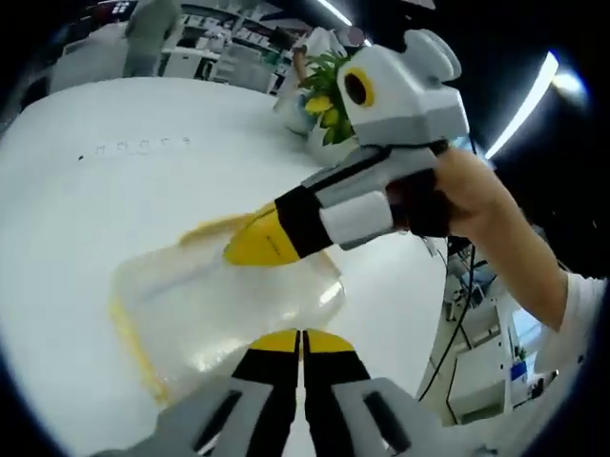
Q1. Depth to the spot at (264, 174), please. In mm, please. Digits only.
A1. 361

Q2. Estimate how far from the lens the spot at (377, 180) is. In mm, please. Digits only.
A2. 83

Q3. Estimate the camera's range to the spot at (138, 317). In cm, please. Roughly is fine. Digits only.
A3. 12

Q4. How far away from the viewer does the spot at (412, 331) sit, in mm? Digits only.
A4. 307

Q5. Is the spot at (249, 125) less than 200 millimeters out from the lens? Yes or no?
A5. no

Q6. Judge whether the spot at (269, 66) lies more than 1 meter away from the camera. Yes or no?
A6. yes

